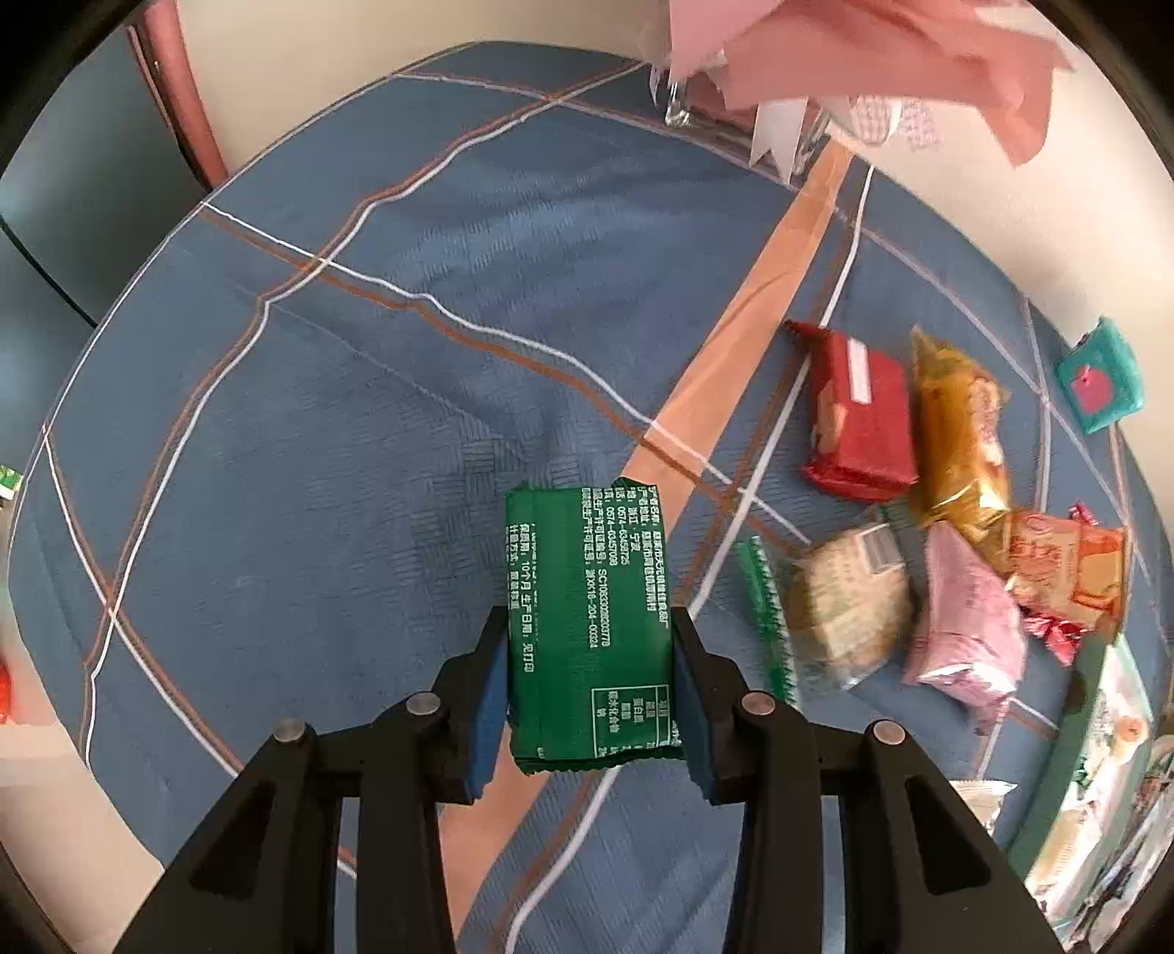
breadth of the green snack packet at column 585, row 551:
3.7cm
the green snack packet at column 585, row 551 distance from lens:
10.8cm
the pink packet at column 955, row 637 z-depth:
11.0cm
